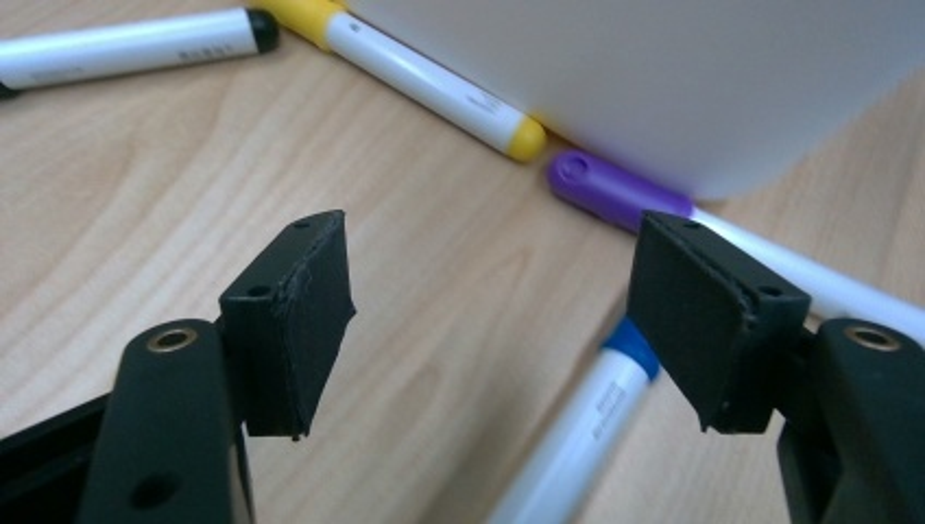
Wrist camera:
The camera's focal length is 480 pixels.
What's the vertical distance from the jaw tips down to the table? 4.3 cm
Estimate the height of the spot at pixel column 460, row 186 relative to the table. 0.0 cm
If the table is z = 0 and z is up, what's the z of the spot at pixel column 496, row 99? 1.5 cm
